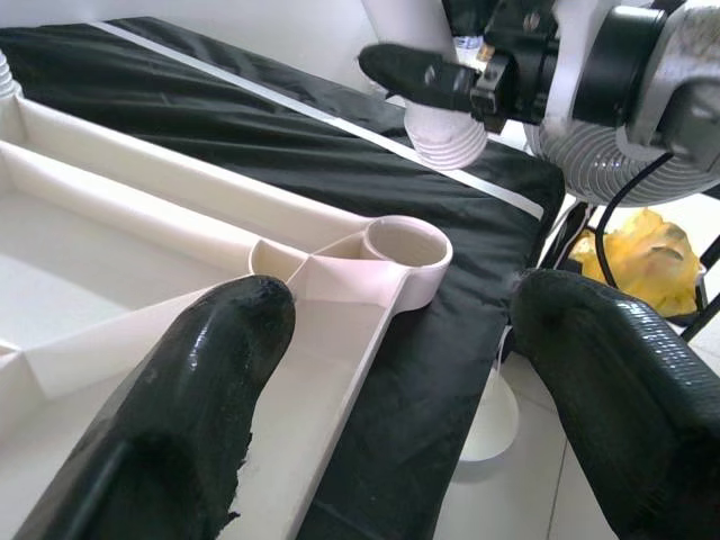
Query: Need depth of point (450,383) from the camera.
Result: 10.0 in
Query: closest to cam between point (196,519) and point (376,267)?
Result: point (196,519)
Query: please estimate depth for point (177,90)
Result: 20.6 in
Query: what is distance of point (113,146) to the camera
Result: 13.1 in
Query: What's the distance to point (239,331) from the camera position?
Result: 3.0 in
